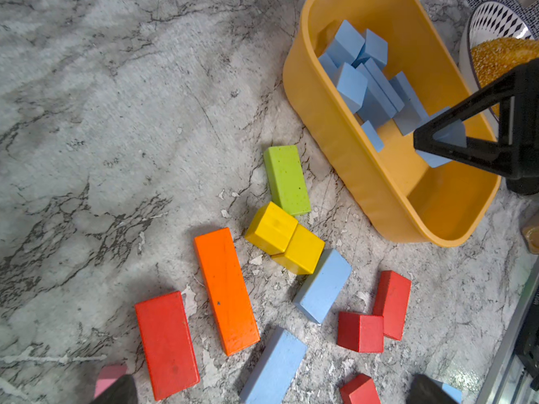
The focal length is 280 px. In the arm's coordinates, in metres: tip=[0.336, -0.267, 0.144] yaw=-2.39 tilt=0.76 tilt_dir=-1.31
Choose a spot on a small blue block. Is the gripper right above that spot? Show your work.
Small blue block: at (274, 373)
Spot straight below the gripper: (200, 331)
Error right in the picture: about 0.055 m
Error up in the picture: about -0.031 m
Picture right, in the arm's axes = (cos(yaw), sin(yaw)) = (cos(-2.39), sin(-2.39)) = (-0.731, -0.683)
Picture up, in the arm's axes = (-sin(yaw), cos(yaw)) = (0.683, -0.731)
Move = error right * picture right + error up * picture up = 0.055 * (-0.731, -0.683) + (-0.031) * (0.683, -0.731) = (-0.061, -0.015) m
Goal = tip + move = (0.336, -0.267) + (-0.061, -0.015) = (0.275, -0.282) m
Distance to move = sqrt((-0.061)^2 + (-0.015)^2) = 0.063 m
Lined up (within 0.02 m)? 0.063 >= 0.02, so no
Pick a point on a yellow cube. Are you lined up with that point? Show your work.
Yellow cube: at (301, 254)
Spot straight below the gripper: (200, 331)
Error right in the picture: about 0.072 m
Error up in the picture: about 0.054 m
Picture right, in the arm's axes = (cos(yaw), sin(yaw)) = (cos(-2.39), sin(-2.39)) = (-0.731, -0.683)
Picture up, in the arm's axes = (-sin(yaw), cos(yaw)) = (0.683, -0.731)
Move = error right * picture right + error up * picture up = 0.072 * (-0.731, -0.683) + 0.054 * (0.683, -0.731) = (-0.016, -0.089) m
Goal = tip + move = (0.336, -0.267) + (-0.016, -0.089) = (0.320, -0.356) m
Distance to move = sqrt((-0.016)^2 + (-0.089)^2) = 0.090 m
Lined up (within 0.02 m)? 0.090 >= 0.02, so no
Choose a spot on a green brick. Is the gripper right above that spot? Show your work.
Green brick: at (282, 159)
Spot straight below the gripper: (200, 331)
Error right in the picture: about 0.063 m
Error up in the picture: about 0.133 m
Picture right, in the arm's axes = (cos(yaw), sin(yaw)) = (cos(-2.39), sin(-2.39)) = (-0.731, -0.683)
Picture up, in the arm's axes = (-sin(yaw), cos(yaw)) = (0.683, -0.731)
Move = error right * picture right + error up * picture up = 0.063 * (-0.731, -0.683) + 0.133 * (0.683, -0.731) = (0.045, -0.140) m
Goal = tip + move = (0.336, -0.267) + (0.045, -0.140) = (0.381, -0.407) m
Distance to move = sqrt(0.045^2 + (-0.140)^2) = 0.147 m
Lined up (within 0.02 m)? 0.147 >= 0.02, so no
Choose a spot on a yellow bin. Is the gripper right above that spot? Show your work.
Yellow bin: at (375, 174)
Spot straight below the gripper: (200, 331)
Error right in the picture: about 0.132 m
Error up in the picture: about 0.118 m
Picture right, in the arm's axes = (cos(yaw), sin(yaw)) = (cos(-2.39), sin(-2.39)) = (-0.731, -0.683)
Picture up, in the arm's axes = (-sin(yaw), cos(yaw)) = (0.683, -0.731)
Move = error right * picture right + error up * picture up = 0.132 * (-0.731, -0.683) + 0.118 * (0.683, -0.731) = (-0.016, -0.176) m
Goal = tip + move = (0.336, -0.267) + (-0.016, -0.176) = (0.320, -0.443) m
Distance to move = sqrt((-0.016)^2 + (-0.176)^2) = 0.177 m
Lined up (within 0.02 m)? 0.177 >= 0.02, so no
